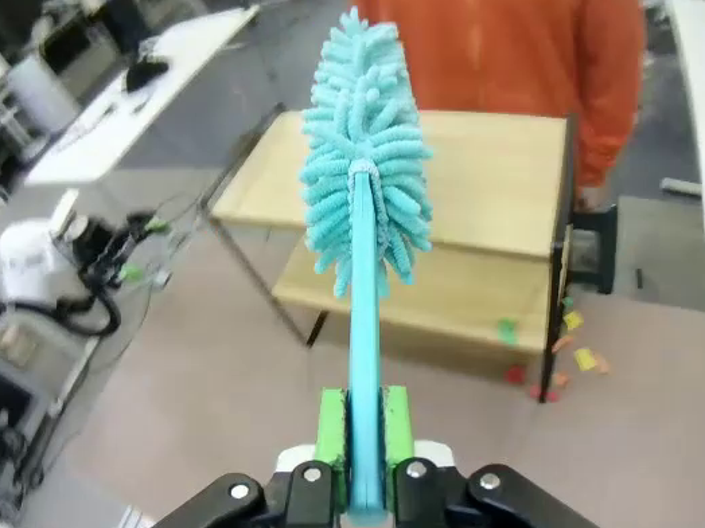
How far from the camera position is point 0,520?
1589 millimetres

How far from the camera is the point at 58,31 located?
16.289ft

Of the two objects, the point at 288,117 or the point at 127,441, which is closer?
the point at 288,117

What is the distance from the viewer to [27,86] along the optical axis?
11.854ft

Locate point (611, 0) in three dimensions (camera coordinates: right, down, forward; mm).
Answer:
(403, -409, 601)

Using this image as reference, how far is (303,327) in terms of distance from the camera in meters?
0.853

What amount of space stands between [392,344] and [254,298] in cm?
29.4

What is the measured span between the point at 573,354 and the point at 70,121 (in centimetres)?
485.8

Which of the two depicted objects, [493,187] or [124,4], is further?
[124,4]

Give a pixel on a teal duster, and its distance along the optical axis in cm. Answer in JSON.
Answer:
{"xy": [363, 195], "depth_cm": 19.8}

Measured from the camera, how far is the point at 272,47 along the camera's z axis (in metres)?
3.672

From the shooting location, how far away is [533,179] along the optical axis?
46.1 centimetres

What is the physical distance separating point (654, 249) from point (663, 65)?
1.475 m

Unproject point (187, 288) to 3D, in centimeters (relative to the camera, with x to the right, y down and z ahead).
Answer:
(-34.9, 5.1, 99.0)

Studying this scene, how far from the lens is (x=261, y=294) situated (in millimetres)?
922

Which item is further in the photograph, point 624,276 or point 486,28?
point 624,276

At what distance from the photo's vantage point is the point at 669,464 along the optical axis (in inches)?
21.03

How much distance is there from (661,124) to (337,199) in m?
2.548
